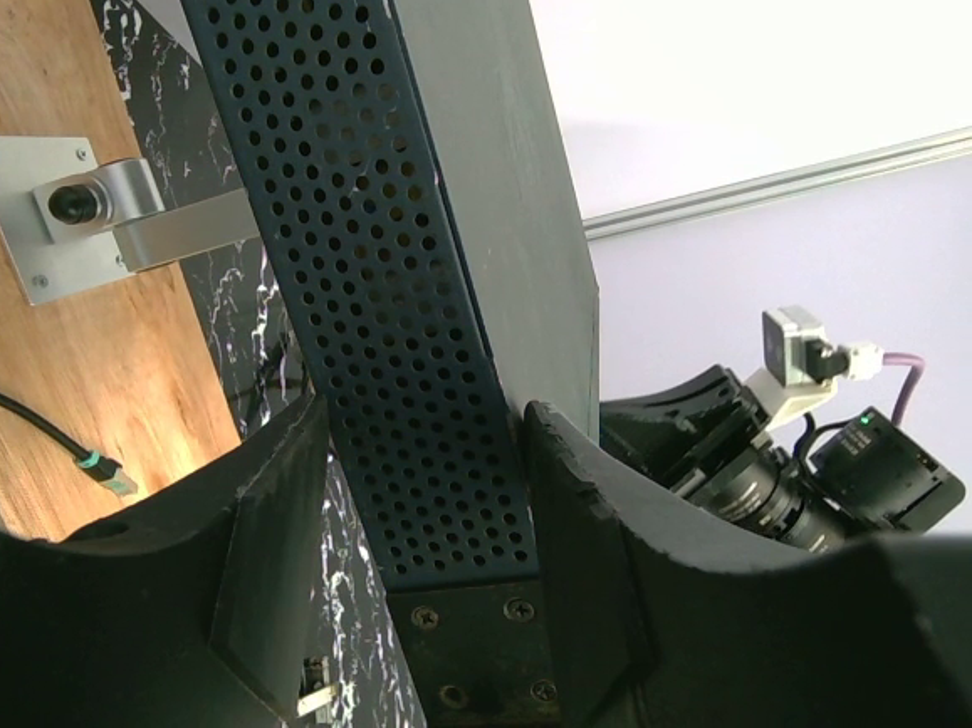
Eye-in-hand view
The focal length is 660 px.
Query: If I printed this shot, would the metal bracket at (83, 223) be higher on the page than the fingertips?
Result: Yes.
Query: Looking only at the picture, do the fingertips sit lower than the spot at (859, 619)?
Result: No.
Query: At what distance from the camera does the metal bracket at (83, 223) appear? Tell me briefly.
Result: Its depth is about 393mm.
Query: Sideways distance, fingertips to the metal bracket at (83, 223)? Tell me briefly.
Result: Looks like 214mm to the left.
